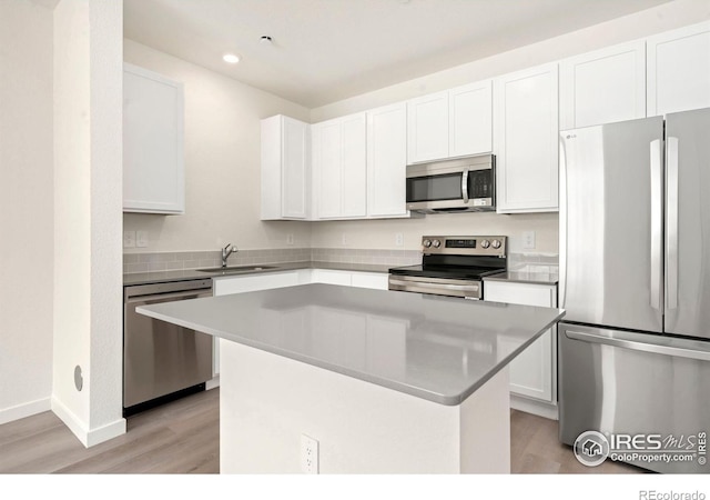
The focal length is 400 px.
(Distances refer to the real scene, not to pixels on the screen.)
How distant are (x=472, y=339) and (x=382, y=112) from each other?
3085mm

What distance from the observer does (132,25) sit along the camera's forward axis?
292 cm

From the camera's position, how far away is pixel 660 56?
2.40 metres

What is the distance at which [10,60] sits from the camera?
2592mm

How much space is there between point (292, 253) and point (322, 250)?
1.23 feet

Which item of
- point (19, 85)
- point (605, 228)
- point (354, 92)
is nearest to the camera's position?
point (605, 228)

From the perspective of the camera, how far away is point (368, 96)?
4270 millimetres

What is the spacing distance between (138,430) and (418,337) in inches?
88.3

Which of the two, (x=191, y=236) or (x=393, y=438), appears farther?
(x=191, y=236)

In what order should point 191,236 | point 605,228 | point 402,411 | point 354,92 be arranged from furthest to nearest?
point 354,92 → point 191,236 → point 605,228 → point 402,411

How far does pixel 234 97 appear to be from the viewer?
12.9 feet

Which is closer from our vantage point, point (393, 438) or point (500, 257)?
point (393, 438)

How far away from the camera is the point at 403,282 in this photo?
3.23 m

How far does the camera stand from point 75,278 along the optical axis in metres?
2.47

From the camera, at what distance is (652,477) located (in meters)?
1.68

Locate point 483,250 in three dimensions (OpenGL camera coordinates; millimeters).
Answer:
(1097, -5, -3412)

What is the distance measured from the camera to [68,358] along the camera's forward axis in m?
2.58

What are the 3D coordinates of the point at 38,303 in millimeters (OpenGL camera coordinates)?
(-2172, -369, -2732)

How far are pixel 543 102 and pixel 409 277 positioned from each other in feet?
5.21

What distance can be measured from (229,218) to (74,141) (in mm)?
1574

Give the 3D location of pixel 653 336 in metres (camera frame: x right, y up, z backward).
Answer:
(1.52, -0.44, -2.03)

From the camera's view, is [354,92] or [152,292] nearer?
[152,292]

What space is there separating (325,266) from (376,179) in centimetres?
101
